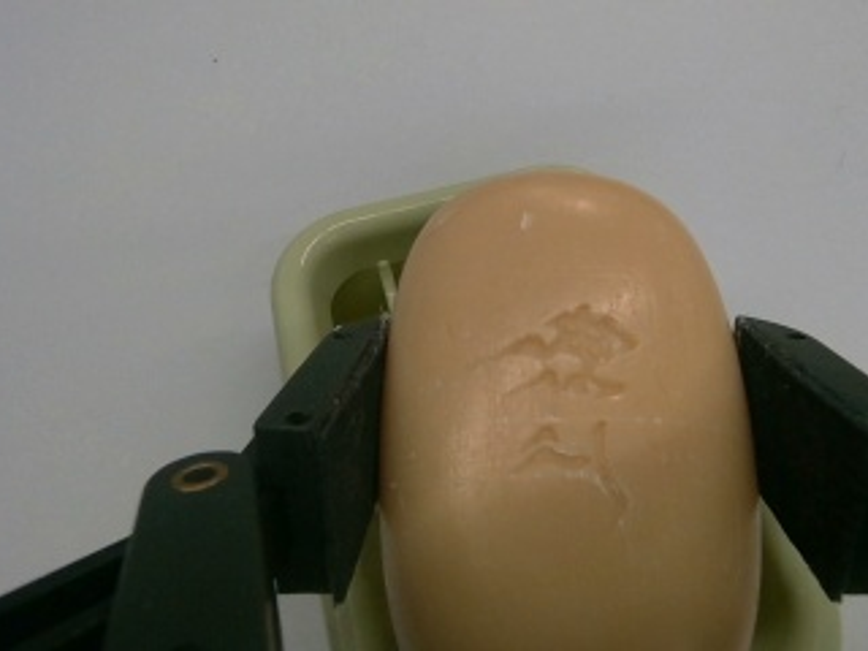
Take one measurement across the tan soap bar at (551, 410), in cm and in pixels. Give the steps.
True size ≈ 5.2 cm
Opposite edges: (386, 410), (744, 410)
Apparent size = 744 − 386 = 358 px
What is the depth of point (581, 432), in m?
0.077
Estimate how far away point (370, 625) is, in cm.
8.9
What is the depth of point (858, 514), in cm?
6.8
